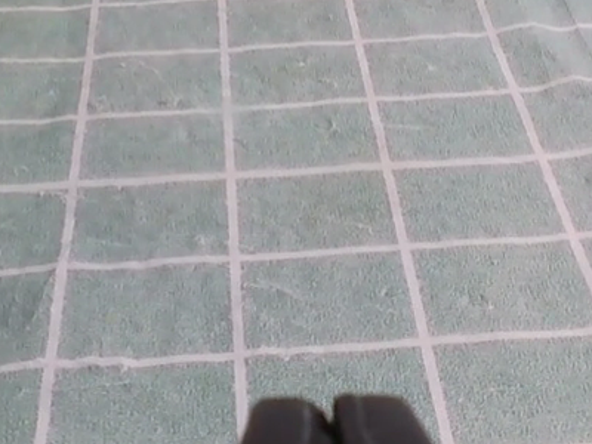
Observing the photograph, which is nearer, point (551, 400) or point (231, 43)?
point (551, 400)

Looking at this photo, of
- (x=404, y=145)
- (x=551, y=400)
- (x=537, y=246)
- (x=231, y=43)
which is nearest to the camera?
(x=551, y=400)

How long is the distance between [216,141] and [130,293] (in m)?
0.076

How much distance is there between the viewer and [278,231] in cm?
38.3

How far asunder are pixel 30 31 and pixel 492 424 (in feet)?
0.808

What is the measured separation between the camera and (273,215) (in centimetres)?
39.0

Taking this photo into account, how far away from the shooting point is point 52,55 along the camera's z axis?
46.9cm

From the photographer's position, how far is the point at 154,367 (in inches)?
13.40

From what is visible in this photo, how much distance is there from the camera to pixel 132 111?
0.438 m

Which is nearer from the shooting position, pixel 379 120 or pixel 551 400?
pixel 551 400

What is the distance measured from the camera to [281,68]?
457 millimetres

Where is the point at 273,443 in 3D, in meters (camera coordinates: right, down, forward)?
(-0.002, 0.017, 0.105)

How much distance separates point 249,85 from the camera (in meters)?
0.450

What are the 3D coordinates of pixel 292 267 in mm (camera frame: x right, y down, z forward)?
(-1, 12, 371)

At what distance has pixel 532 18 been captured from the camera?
48.2cm

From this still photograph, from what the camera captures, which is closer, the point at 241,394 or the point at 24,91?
the point at 241,394

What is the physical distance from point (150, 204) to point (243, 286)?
0.048m

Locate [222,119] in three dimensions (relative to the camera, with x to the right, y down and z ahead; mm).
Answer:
(-24, -33, 433)

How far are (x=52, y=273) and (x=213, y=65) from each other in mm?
118

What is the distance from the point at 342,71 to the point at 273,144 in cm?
5.0

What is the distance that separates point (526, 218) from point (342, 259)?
0.183 feet

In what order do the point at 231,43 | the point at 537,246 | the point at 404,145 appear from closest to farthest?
the point at 537,246, the point at 404,145, the point at 231,43

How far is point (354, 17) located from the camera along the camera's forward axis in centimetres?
48.5
